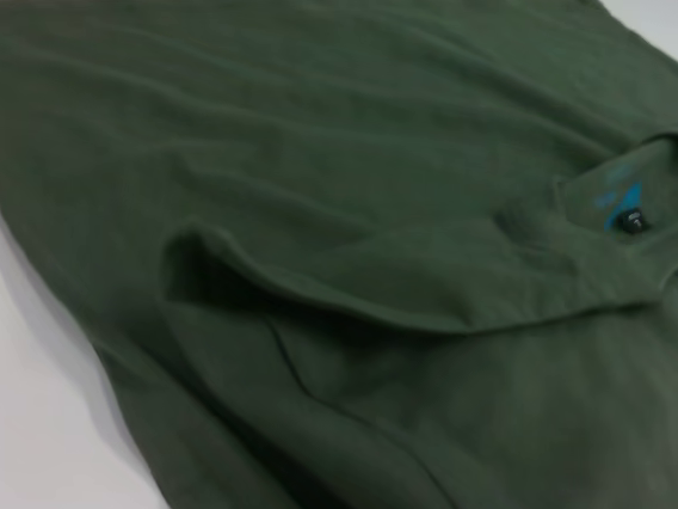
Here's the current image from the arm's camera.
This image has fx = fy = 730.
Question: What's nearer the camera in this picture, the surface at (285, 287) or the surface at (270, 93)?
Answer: The surface at (285, 287).

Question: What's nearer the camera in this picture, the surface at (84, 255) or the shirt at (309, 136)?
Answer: The surface at (84, 255).

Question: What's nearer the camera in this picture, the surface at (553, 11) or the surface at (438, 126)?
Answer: The surface at (438, 126).

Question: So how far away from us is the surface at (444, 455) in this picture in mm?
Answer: 248 millimeters.

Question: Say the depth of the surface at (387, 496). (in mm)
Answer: 227 millimeters.

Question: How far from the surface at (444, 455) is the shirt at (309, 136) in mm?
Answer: 202 millimeters.

